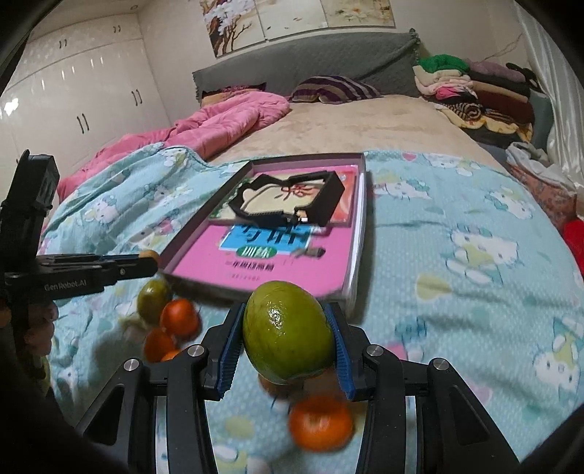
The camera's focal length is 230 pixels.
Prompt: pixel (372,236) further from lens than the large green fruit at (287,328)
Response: Yes

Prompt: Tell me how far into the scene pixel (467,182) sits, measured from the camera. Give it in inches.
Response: That's 10.9 inches.

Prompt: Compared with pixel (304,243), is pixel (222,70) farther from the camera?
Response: Yes

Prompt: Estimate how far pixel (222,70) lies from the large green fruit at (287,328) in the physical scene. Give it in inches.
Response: Somewhere around 96.1 inches.

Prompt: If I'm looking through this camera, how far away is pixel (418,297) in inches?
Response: The depth is 6.4 inches.

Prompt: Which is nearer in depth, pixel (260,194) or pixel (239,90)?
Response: It's pixel (260,194).

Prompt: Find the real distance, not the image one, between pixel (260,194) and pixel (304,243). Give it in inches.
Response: I get 5.4 inches.

